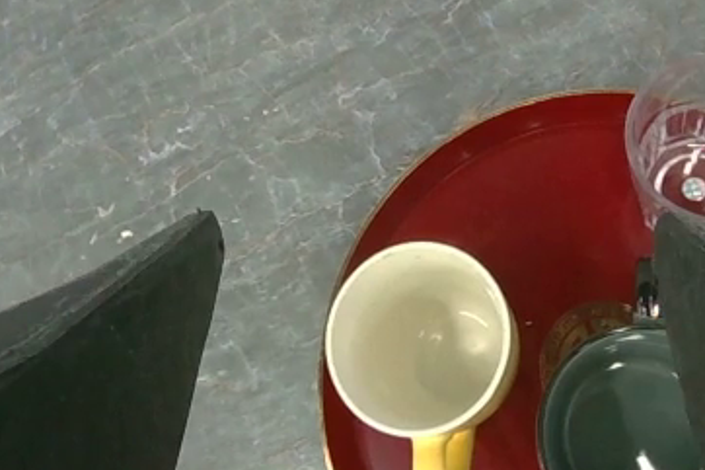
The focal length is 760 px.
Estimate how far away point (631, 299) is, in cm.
41.3
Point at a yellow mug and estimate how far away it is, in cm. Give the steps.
Position in the image: (419, 324)
Edge pixels: (364, 423), (515, 327)
Span in the image = √((515 - 364)² + (423 - 327)²) = 179 px
Physical span ≈ 7.4 cm
Depth = focal length × physical span / span in the image = 760 × 7.4 / 179 = 31.4 cm
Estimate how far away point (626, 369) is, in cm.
32.5
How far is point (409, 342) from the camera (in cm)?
33.0
